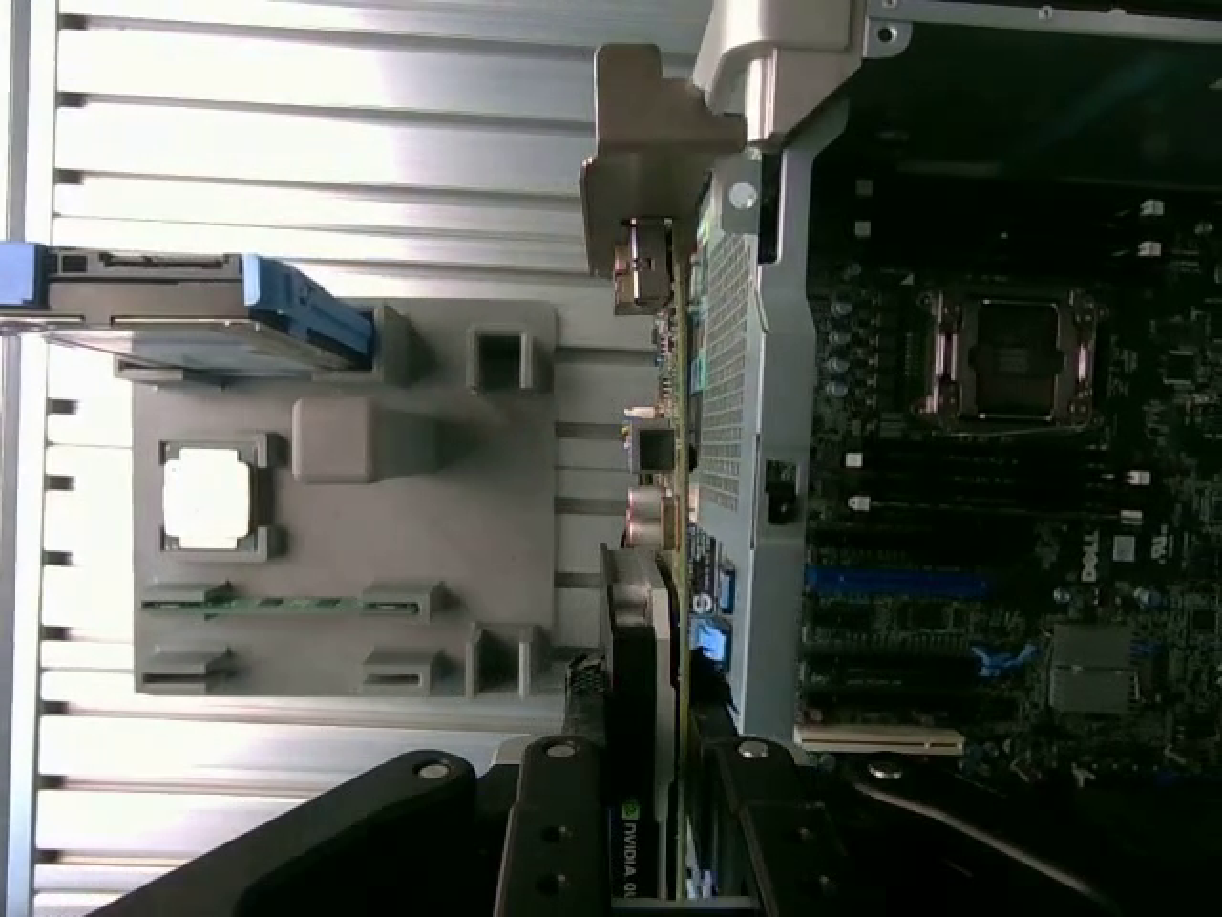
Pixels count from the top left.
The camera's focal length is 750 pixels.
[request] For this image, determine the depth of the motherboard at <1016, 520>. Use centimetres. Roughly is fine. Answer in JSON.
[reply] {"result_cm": 39}
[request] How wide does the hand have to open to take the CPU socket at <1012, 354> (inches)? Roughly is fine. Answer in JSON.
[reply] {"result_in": 3}
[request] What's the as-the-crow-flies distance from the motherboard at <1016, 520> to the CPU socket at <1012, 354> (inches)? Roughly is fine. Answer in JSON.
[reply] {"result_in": 3}
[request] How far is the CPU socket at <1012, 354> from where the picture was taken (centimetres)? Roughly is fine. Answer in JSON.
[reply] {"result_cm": 38}
